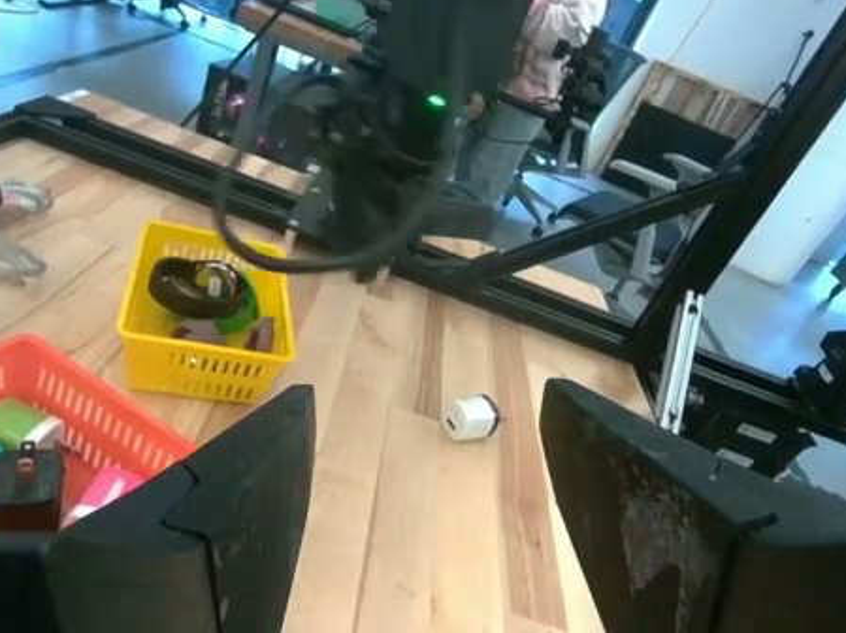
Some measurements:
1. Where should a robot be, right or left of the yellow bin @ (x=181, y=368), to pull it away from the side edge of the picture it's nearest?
right
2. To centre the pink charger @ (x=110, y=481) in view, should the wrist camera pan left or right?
left
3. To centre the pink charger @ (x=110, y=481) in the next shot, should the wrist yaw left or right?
left
